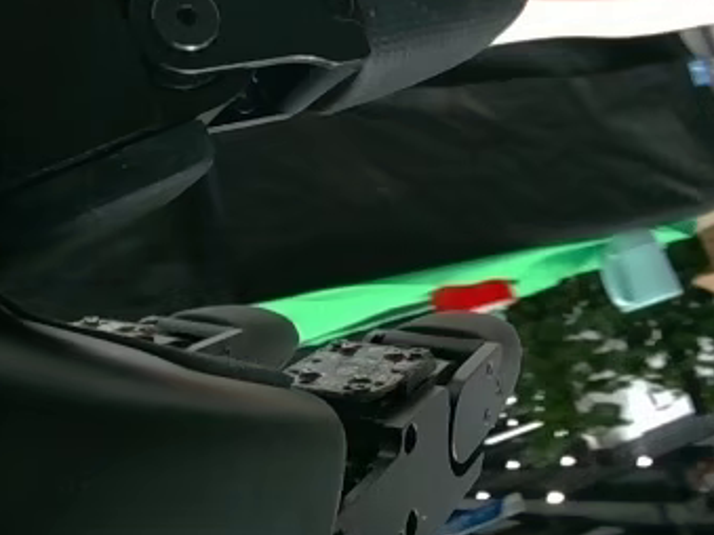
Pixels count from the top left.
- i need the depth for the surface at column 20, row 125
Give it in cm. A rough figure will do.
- Around 9 cm.
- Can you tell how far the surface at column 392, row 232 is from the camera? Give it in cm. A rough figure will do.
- Depth: 92 cm.
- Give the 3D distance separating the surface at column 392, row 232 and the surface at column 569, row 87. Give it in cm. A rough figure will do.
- Roughly 29 cm in a straight line.
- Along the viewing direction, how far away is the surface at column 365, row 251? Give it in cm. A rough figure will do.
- Roughly 91 cm from the viewpoint.
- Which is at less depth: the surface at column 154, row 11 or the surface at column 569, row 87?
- The closer one is the surface at column 154, row 11.
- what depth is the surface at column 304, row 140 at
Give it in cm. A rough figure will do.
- Depth: 93 cm.
